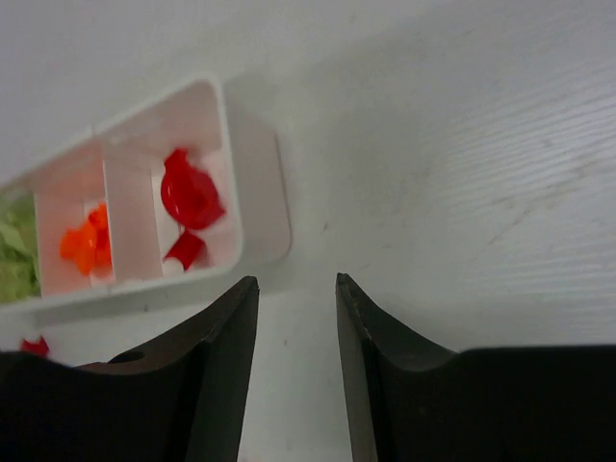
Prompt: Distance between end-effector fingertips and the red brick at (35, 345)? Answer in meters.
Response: 0.323 meters

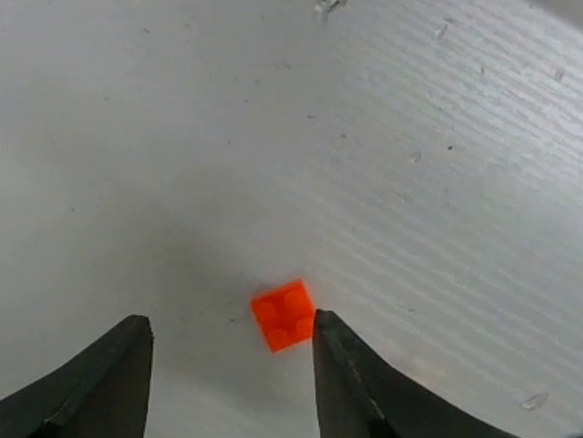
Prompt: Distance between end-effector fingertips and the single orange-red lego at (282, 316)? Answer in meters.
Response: 0.031 meters

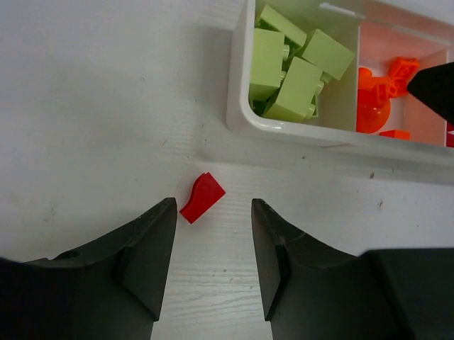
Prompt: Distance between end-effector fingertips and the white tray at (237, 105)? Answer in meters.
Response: 0.054 meters

